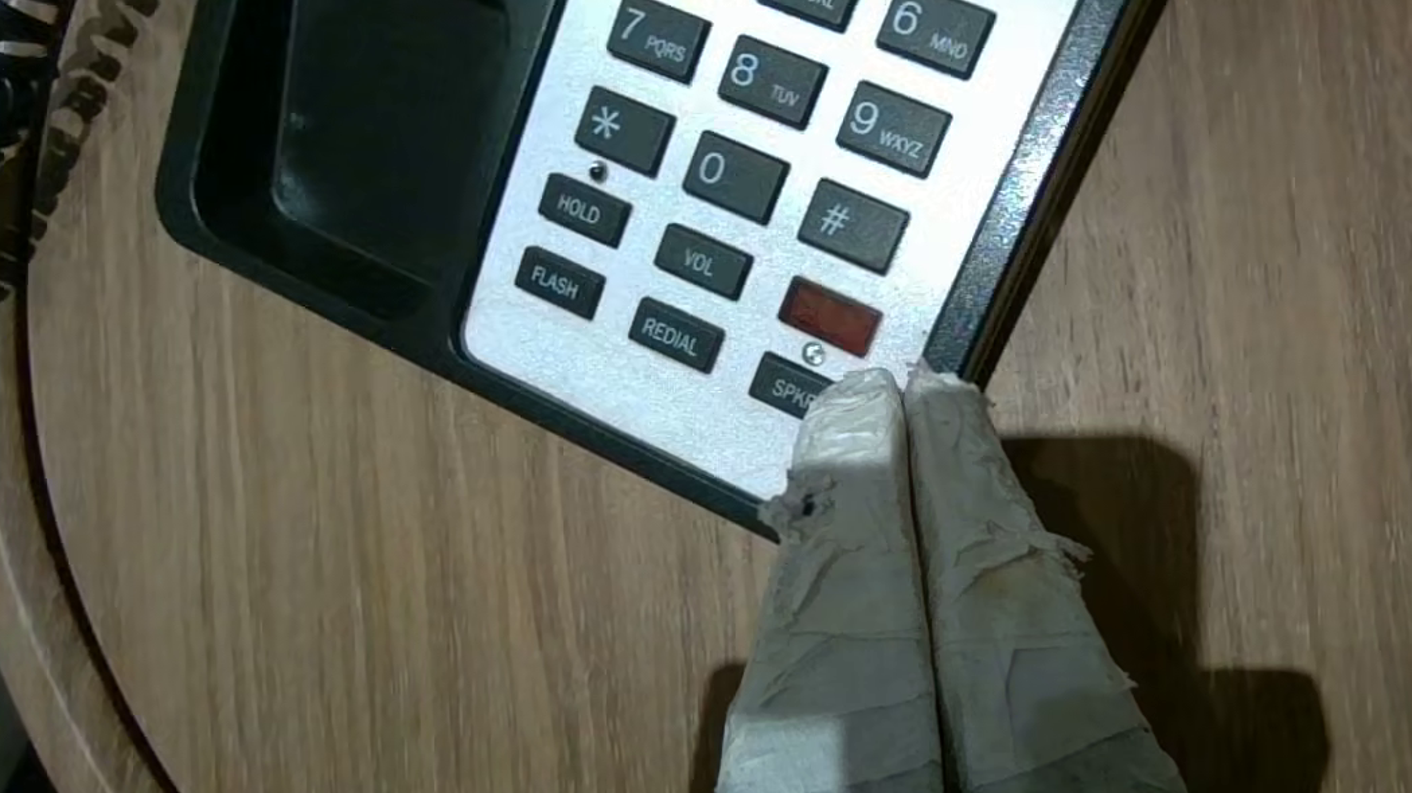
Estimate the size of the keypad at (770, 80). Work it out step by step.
Actual size ~ 1.5 cm
Opposite edges: (728, 64), (816, 98)
Apparent size = sqrt((816 - 728)**2 + (98 - 64)**2) = 94 px
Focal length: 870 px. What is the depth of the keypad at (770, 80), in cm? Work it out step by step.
Depth = focal length * actual size / apparent size = 870 * 1.5 / 94 = 13.9 cm
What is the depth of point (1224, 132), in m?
0.153
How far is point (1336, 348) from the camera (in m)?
0.150
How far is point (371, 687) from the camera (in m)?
0.184
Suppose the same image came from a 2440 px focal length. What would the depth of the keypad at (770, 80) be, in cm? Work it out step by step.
Depth = focal length * actual size / apparent size = 2440 * 1.5 / 94 = 38.9 cm
